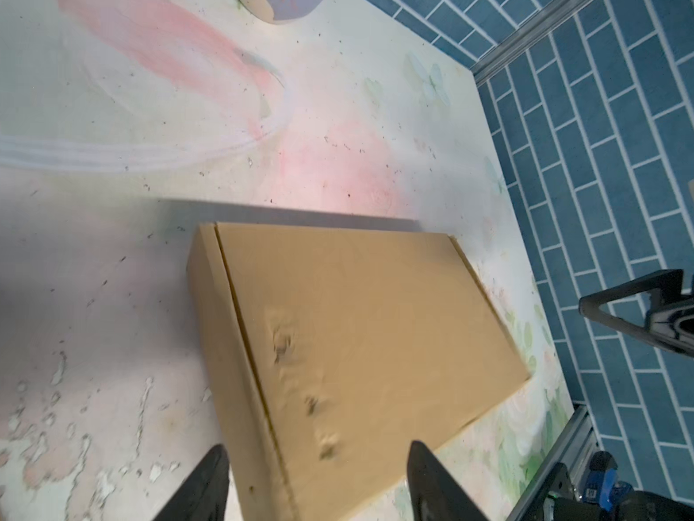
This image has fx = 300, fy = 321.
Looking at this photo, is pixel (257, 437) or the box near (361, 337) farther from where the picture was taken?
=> the box near (361, 337)
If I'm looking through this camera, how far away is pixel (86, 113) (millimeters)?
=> roughly 189 millimeters
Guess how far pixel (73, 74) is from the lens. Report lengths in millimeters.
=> roughly 190 millimeters
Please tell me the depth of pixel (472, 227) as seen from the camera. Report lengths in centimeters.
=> roughly 53.6 centimeters
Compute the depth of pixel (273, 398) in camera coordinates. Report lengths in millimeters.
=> roughly 144 millimeters
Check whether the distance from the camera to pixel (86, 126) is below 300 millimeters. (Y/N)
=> Y
